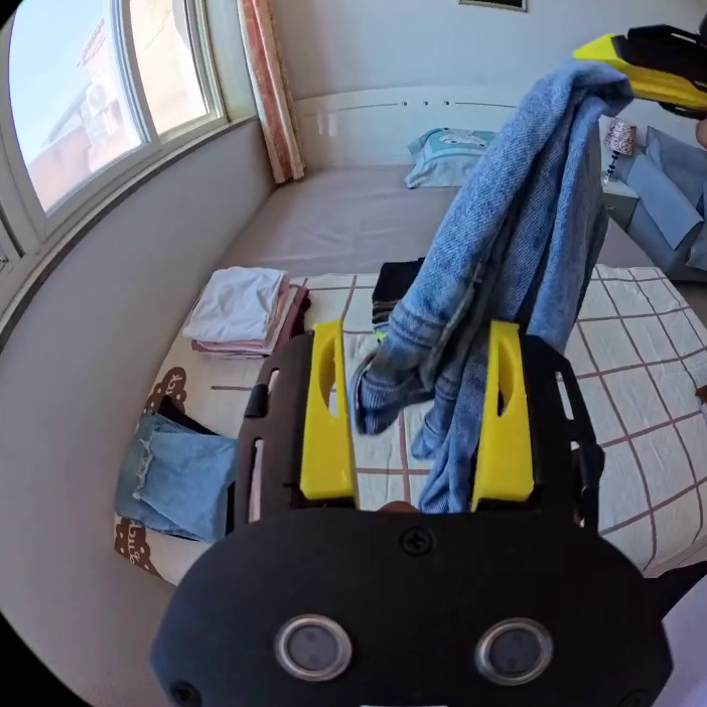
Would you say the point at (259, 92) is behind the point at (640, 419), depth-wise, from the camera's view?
Yes.
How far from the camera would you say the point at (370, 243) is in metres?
About 1.148 m.
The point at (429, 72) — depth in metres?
About 1.260 m.
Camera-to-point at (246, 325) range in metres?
About 0.779 m.
